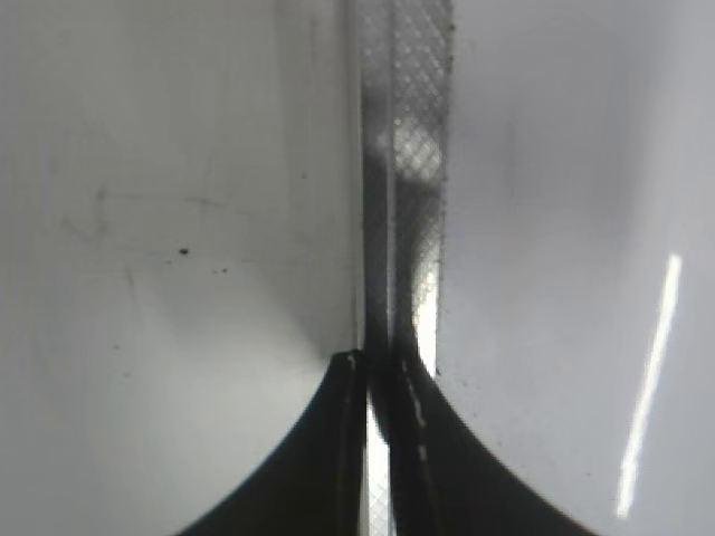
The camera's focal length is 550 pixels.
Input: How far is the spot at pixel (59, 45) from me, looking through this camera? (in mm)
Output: 94 millimeters.
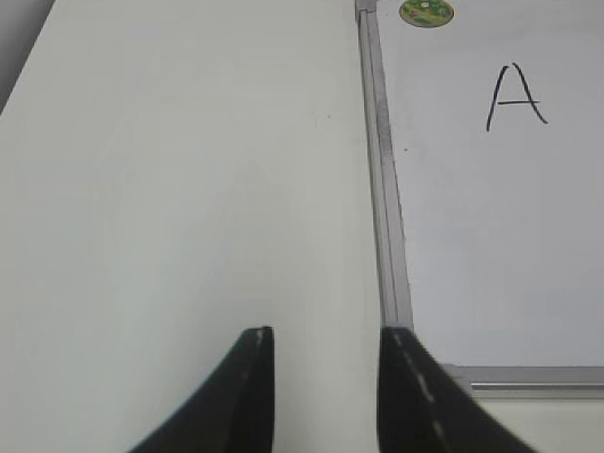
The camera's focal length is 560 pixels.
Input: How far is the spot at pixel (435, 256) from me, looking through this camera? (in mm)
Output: 401 millimeters.
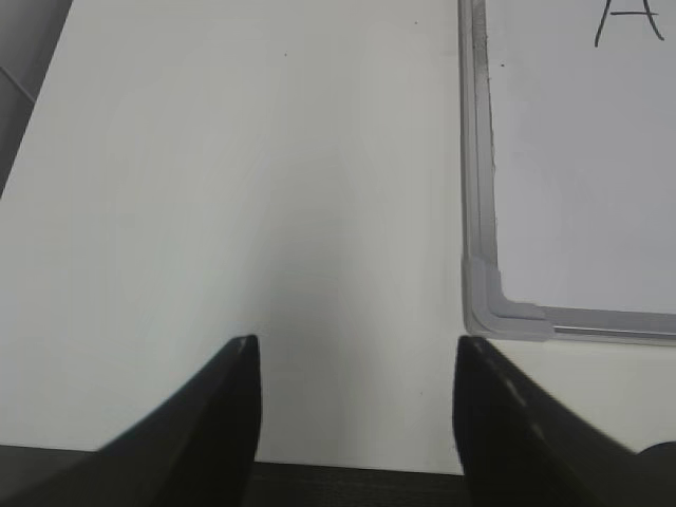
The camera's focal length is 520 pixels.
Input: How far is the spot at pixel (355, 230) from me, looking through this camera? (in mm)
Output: 350 millimeters.
